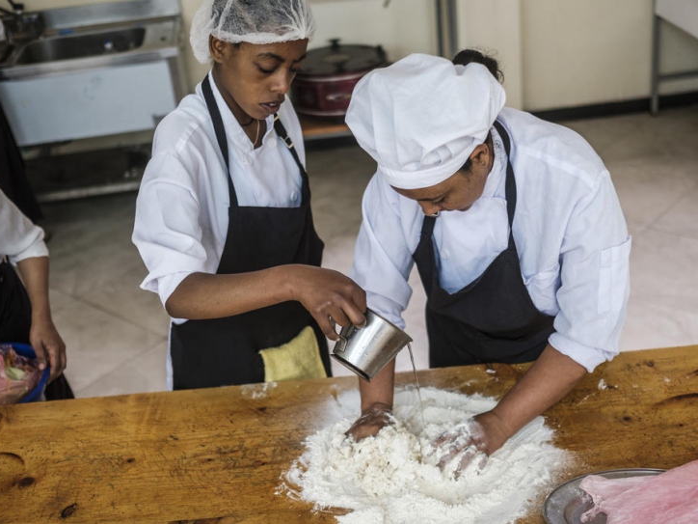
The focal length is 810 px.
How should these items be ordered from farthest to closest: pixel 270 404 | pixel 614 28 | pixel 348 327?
pixel 614 28, pixel 270 404, pixel 348 327

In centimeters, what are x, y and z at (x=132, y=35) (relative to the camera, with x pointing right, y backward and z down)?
(-112, -425, -117)

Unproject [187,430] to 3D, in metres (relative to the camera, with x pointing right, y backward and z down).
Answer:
(-0.31, -1.58, 0.32)

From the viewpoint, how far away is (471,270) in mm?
1634

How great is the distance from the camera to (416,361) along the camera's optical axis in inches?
119

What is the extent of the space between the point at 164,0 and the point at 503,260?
3.39m

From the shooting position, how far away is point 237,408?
1625 millimetres

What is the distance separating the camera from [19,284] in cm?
212

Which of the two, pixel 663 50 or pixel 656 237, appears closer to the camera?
pixel 656 237

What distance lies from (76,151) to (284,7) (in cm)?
370

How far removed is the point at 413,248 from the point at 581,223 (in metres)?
0.36

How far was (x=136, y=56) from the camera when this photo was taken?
3668 mm

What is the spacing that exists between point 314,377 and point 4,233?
80 cm

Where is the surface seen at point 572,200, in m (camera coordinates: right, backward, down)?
(0.39, -1.40, -0.11)

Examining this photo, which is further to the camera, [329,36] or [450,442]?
[329,36]

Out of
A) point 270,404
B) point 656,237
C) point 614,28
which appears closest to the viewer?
point 270,404

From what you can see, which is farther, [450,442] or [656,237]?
[656,237]

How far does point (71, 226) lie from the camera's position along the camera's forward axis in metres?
4.43

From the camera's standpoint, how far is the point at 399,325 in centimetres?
169

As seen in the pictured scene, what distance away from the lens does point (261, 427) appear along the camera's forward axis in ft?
5.14

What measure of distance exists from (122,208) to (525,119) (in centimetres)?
345

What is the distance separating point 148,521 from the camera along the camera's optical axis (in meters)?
1.38

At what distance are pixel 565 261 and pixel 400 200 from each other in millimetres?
331
